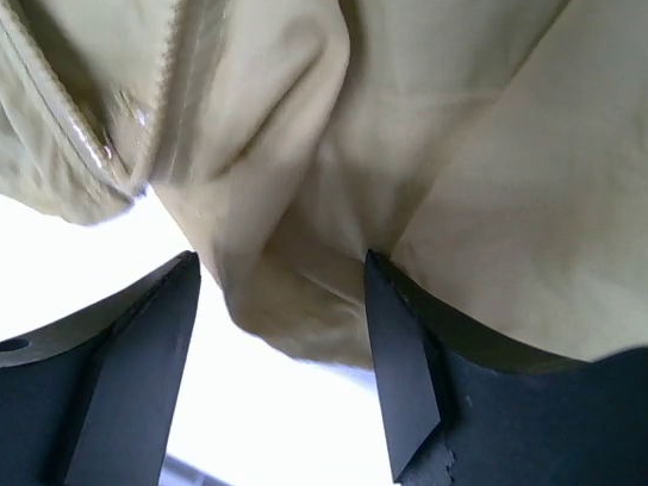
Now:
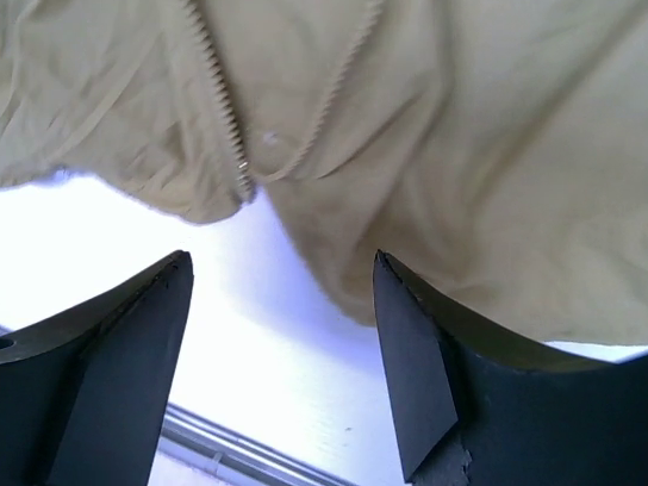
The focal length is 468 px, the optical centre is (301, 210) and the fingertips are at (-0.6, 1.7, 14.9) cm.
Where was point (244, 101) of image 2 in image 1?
[96, 71]
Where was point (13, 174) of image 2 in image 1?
out of view
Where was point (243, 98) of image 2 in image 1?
[93, 67]
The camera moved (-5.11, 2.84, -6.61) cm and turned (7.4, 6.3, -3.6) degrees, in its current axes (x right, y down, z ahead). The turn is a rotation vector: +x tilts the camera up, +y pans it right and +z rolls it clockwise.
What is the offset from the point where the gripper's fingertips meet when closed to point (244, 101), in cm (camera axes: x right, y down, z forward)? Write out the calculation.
Match in image 1: (96, 71)
Lens distortion: small
With the camera's turn undone = (96, 71) rotated by (-7.4, -6.3, 3.6) degrees = (47, 115)
Parallax in x = 47 - 244 = -197 px
Pixels from centre = 47 - 301 = -254 px
Depth = (focal length · move right - pixels from centre · move ahead) / parallax = (468 · (-5.11) - (-254) · (-6.61)) / (-197) = (-2391.48 - 1678.94) / (-197) = -4070.42 / (-197) = 20.7 cm
Right of the camera = (x - centre x) · depth / focal length = (244 - 301) · 20.7 / 468 = -2.5 cm
Down from the camera = (y - centre y) · depth / focal length = (101 - 210) · 20.7 / 468 = -4.8 cm
From the fingertips = (right, down, depth) - fingertips = (-2.5, -4.8, 20.7) - (-0.6, 1.7, 14.9) = (-1.9, -6.5, 5.8) cm
Between the fingers? no
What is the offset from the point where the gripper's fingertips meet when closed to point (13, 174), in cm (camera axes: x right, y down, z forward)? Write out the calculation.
Match in image 1: out of view, so can't triangulate
Estimated depth ≈ 22.3 cm
Right of the camera ≈ -13.9 cm
Down from the camera ≈ -1.8 cm
From the fingertips = (right, down, depth) - fingertips = (-13.9, -1.8, 22.3) - (-0.6, 1.7, 14.9) = (-13.3, -3.5, 7.4) cm
Between the fingers? no
